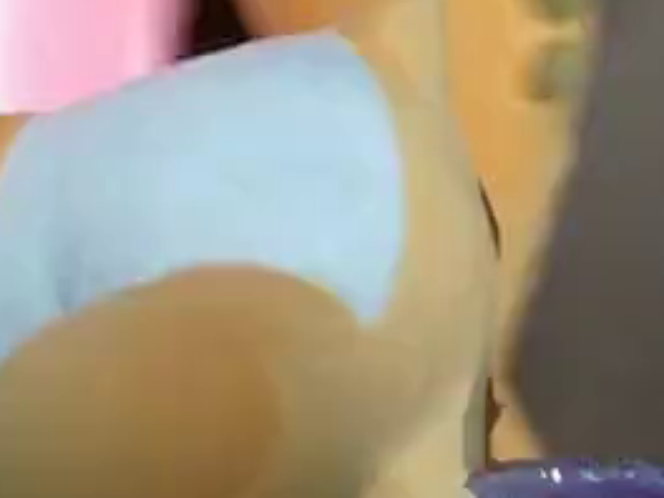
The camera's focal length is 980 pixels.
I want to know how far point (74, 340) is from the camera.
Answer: 0.115 m
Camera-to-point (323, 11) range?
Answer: 0.291 m
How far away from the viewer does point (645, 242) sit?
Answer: 0.462 m
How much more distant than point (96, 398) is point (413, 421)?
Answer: 0.032 m
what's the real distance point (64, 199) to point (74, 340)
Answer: 0.035 m
